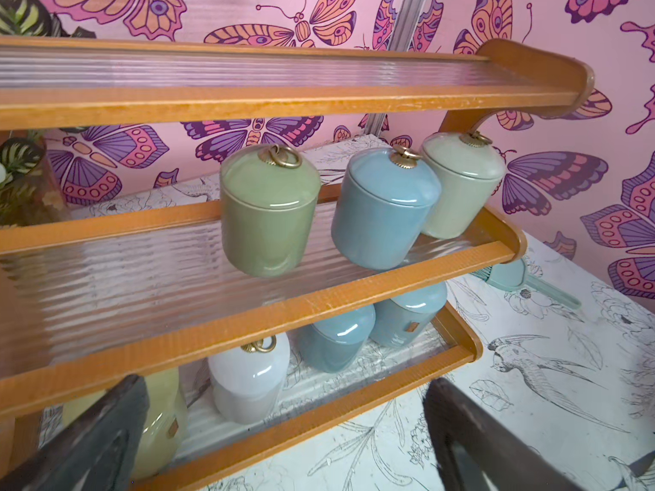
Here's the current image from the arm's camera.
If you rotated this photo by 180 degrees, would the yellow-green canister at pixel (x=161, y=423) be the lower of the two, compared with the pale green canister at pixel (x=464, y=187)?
No
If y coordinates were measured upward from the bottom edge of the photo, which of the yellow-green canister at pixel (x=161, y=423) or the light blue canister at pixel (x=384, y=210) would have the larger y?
The light blue canister
